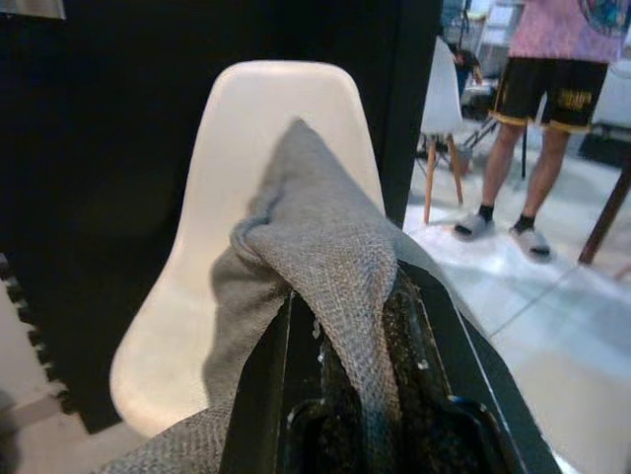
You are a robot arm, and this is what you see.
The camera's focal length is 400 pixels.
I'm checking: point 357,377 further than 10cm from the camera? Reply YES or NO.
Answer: NO.
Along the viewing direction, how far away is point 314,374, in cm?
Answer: Close to 6cm.
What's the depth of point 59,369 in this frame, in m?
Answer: About 0.81m from the camera.
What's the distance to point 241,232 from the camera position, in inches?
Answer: That's 5in.
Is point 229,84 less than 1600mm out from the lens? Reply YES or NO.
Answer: YES.
